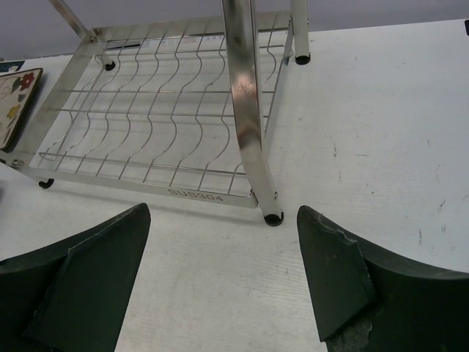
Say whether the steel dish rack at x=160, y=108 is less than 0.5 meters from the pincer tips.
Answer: Yes
